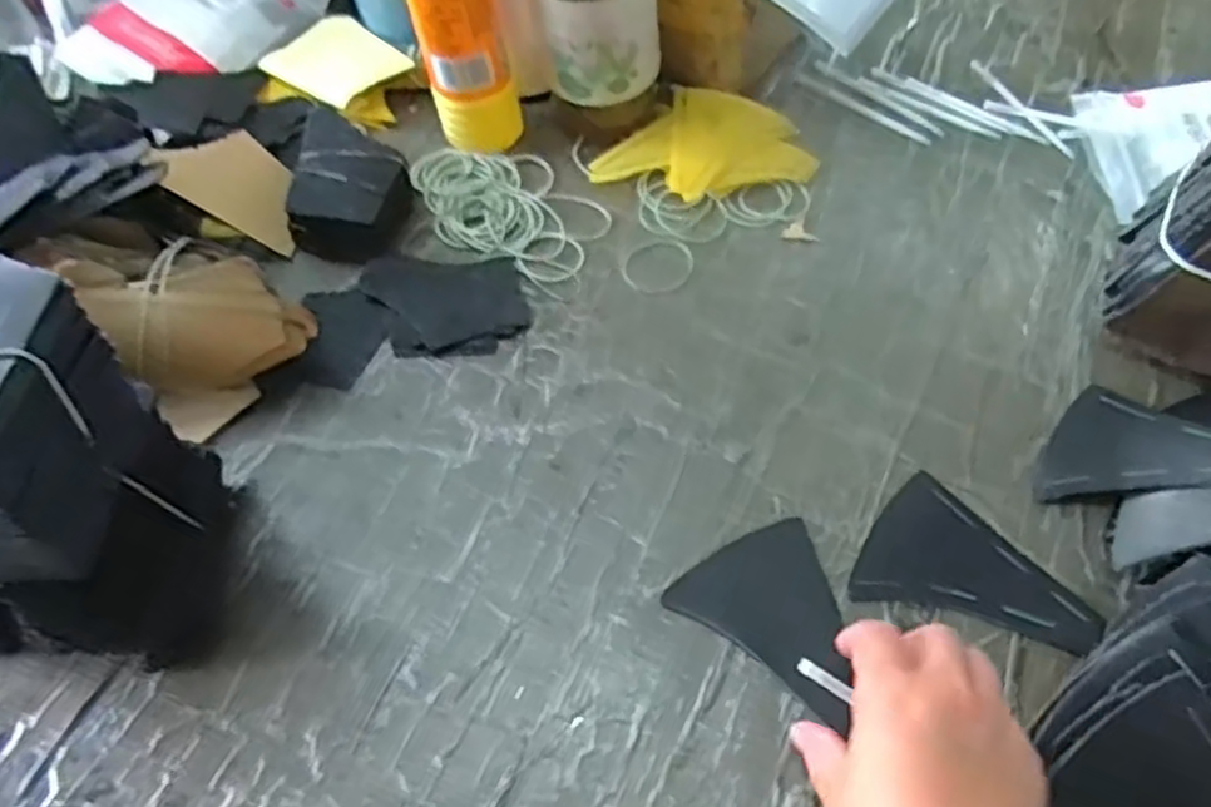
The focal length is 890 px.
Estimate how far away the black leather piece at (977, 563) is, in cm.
45.6
